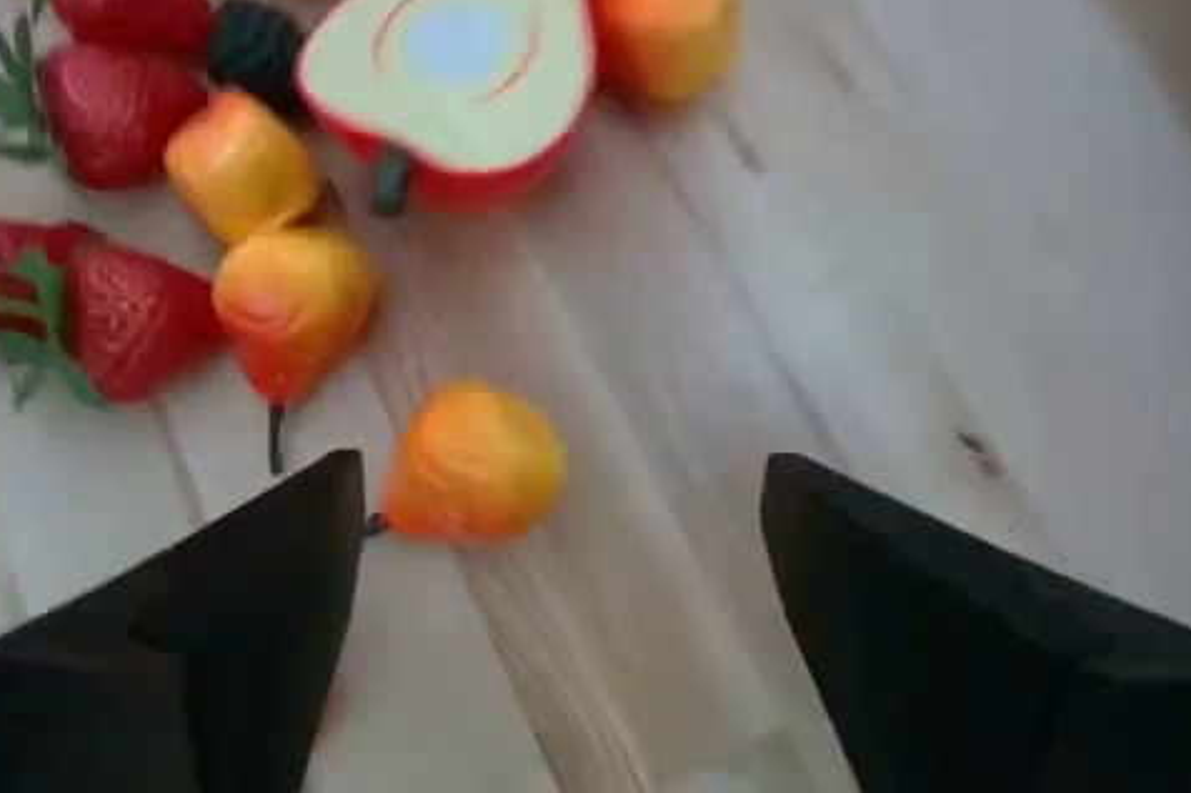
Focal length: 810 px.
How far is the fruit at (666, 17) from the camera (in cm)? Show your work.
Actual size ~ 2.8 cm
Edge pixels: (594, 17), (739, 17)
Size in the image = 739 - 594 = 145 px
Depth = focal length * actual size / size in the image = 810 * 2.8 / 145 = 15.6 cm
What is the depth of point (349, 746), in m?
0.159
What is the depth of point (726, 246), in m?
0.170
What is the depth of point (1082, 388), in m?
0.157
